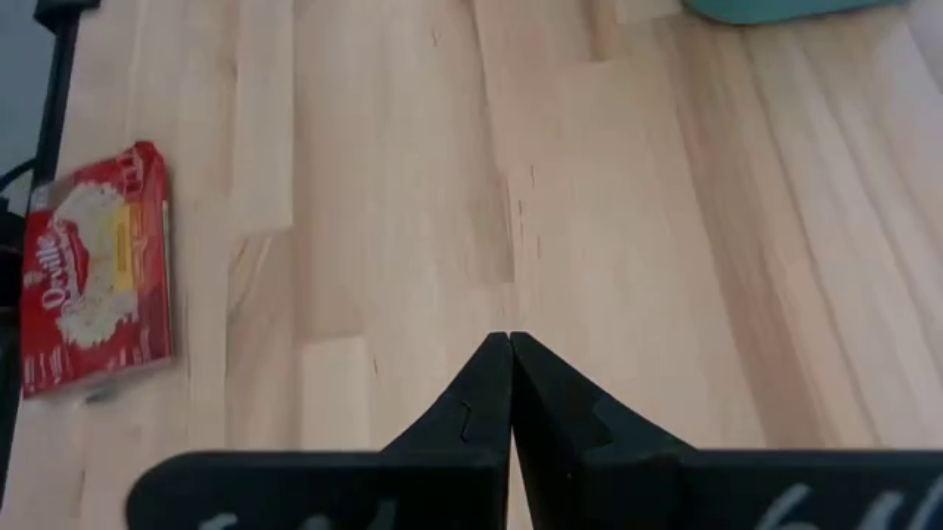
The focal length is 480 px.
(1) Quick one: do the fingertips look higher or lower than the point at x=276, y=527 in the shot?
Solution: The fingertips are higher in the shot.
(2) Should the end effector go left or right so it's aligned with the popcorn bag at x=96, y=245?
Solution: Pretty sure it's left.
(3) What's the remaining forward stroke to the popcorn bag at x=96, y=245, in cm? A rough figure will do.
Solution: 20 cm from the fingertips.
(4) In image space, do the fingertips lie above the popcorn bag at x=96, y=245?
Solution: No.
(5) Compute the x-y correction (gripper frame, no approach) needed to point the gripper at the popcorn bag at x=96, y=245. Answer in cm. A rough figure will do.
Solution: You'd move 26 cm to the left and 4 cm down.
